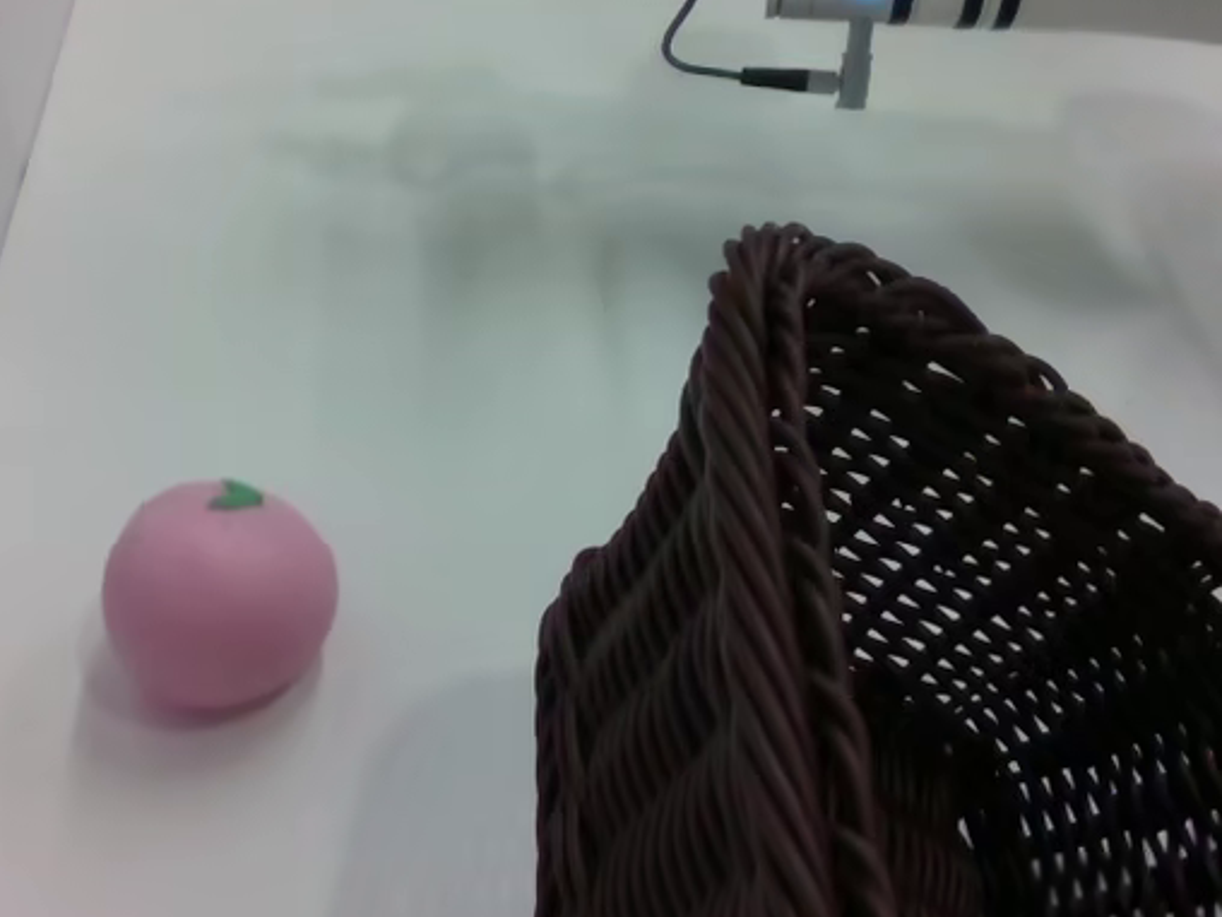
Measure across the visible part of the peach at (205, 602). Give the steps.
Physical span ≈ 6.4 cm
Opposite edges: (102, 602), (337, 602)
Apparent span = 337 − 102 = 235 px
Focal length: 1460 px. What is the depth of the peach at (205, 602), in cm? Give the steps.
Depth = focal length × physical span ÷ apparent span = 1460 × 6.4 ÷ 235 = 39.8 cm
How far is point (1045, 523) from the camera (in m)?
0.35
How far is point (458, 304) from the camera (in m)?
0.54
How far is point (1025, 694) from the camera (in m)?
0.37
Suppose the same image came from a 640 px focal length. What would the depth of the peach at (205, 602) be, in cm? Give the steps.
Depth = focal length × physical span ÷ apparent span = 640 × 6.4 ÷ 235 = 17.4 cm
